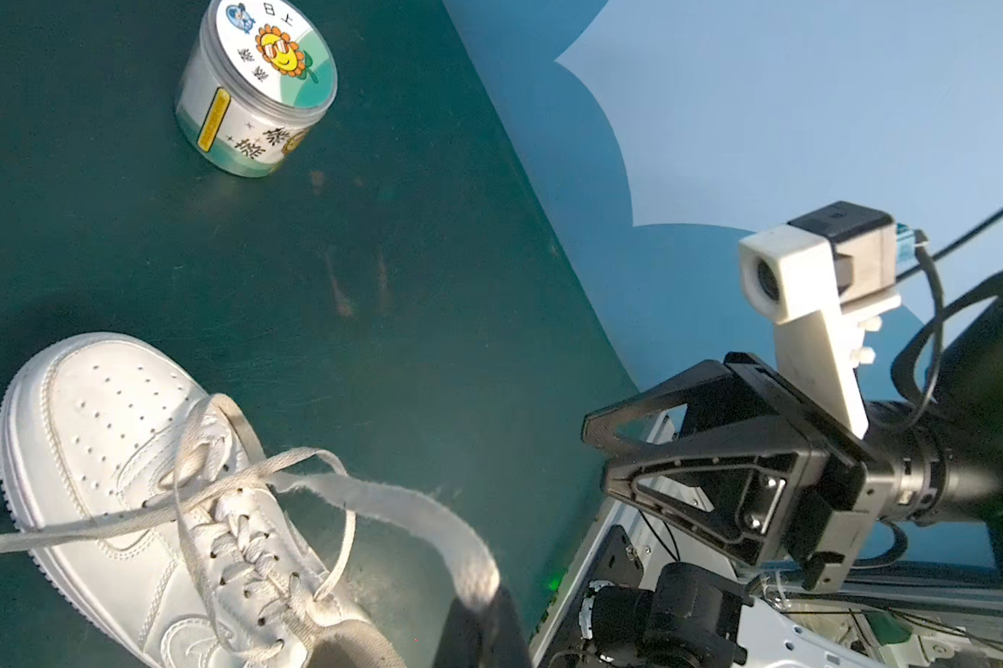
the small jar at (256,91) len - 4.4 inches
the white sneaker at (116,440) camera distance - 9.2 inches
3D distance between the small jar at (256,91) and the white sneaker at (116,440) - 7.7 inches
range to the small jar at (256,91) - 11.6 inches
